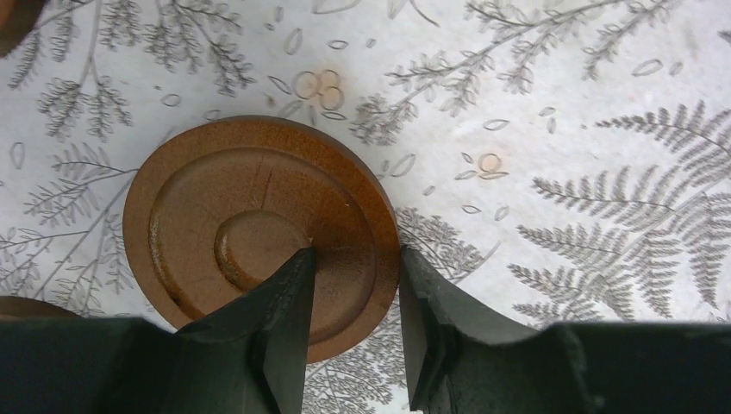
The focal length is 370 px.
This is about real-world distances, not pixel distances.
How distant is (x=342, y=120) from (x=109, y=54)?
0.278 ft

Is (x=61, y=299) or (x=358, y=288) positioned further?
(x=61, y=299)

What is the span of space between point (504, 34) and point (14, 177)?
0.20 metres

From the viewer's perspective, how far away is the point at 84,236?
157 millimetres

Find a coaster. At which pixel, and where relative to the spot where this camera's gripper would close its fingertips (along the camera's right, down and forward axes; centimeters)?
(234, 224), offset (-4.9, -1.3, -0.8)

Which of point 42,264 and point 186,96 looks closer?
point 186,96

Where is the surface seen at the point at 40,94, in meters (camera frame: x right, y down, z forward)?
(-0.120, -0.043, 0.135)

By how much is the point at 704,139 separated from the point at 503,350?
143mm

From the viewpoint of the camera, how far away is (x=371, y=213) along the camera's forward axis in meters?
0.14

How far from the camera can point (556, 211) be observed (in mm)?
144

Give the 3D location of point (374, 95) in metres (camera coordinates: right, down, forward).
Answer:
(0.003, -0.041, 0.130)

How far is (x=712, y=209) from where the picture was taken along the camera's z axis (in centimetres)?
14.1

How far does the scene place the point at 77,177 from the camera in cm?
14.7

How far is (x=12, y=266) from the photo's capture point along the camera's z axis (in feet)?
0.54

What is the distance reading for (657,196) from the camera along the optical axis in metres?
0.14

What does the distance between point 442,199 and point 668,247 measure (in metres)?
0.10

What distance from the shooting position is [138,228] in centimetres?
14.2
